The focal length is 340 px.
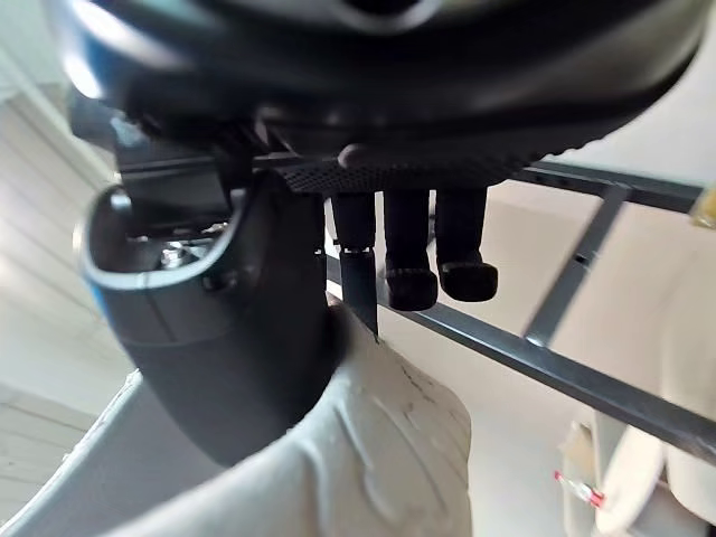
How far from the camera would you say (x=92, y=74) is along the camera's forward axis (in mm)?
44

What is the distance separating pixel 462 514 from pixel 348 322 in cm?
4.9

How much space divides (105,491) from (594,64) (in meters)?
0.159

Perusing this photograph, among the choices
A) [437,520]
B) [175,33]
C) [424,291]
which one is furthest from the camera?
[424,291]

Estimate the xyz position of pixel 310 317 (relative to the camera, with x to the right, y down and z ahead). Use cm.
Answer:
(-1.3, 1.0, 7.7)

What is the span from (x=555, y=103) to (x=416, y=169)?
38 mm

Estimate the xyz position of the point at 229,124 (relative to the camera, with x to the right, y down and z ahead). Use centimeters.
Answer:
(-2.1, -2.2, 5.1)

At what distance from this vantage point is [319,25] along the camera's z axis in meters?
0.040

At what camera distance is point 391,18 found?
0.040 meters

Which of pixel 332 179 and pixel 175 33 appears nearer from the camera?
pixel 175 33

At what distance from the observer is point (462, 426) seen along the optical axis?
0.273ft

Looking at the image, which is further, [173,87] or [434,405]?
[434,405]

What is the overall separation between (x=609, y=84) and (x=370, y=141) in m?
0.033

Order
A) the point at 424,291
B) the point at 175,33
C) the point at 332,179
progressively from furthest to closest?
the point at 424,291 > the point at 332,179 > the point at 175,33

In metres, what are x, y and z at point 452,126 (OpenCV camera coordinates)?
(0.013, -0.022, 0.051)

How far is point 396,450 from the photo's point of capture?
66 mm

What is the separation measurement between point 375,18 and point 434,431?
0.248 feet

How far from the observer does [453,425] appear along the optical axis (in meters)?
0.080

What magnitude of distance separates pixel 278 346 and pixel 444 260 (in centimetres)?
8.7

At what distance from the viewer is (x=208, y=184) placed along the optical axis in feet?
0.174

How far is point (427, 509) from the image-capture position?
0.063 meters

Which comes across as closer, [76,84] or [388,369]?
[76,84]

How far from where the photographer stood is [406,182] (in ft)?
0.303
